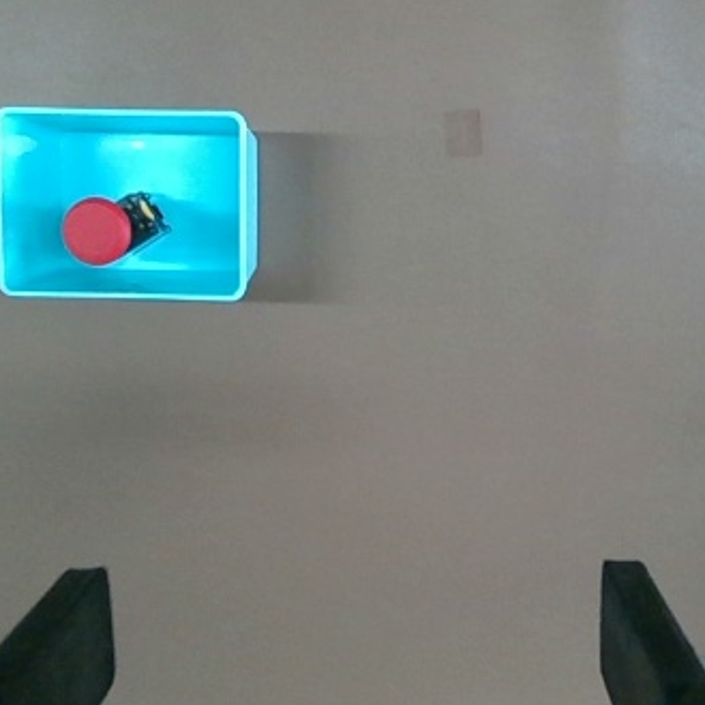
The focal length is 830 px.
**Along the viewing direction, how far away is the red cap? I need it in cm. No need to be exact. Digits only.**
46

**For the red cap, give the up-or-down offset from the gripper's boresight in the wrist image. I need it in cm. No need to be exact. Digits only. Use signs: + is down.**
-6

**Is the red cap sitting left or right of the fingertips?**
left

